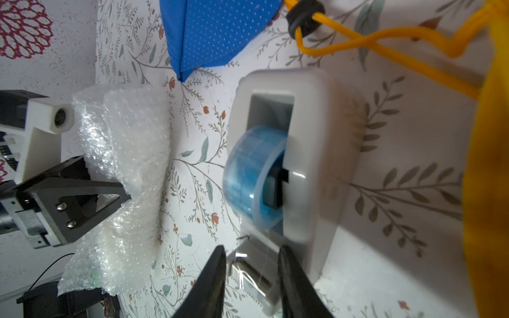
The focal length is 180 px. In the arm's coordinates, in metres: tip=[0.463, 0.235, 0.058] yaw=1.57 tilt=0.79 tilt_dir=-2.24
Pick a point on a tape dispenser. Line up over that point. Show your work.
Tape dispenser: at (317, 138)
Where the gripper would land: (267, 247)
Gap right in the picture ≈ 0.036 m
Gap up in the picture ≈ 0.057 m
Picture right, in the arm's axes = (cos(yaw), sin(yaw)) = (cos(1.57), sin(1.57)) = (0.001, 1.000)
Picture up, in the arm's axes = (-sin(yaw), cos(yaw)) = (-1.000, 0.001)
Move = gap right × picture right + gap up × picture up = 0.036 × (0.001, 1.000) + 0.057 × (-1.000, 0.001) = (-0.057, 0.036) m
Target = tip + move = (0.463, 0.235) + (-0.057, 0.036) = (0.406, 0.271) m
Distance to move = √((-0.057)² + 0.036²) = 0.067 m
Lined up already (within 0.02 m)? 0.067 ≥ 0.02, so no
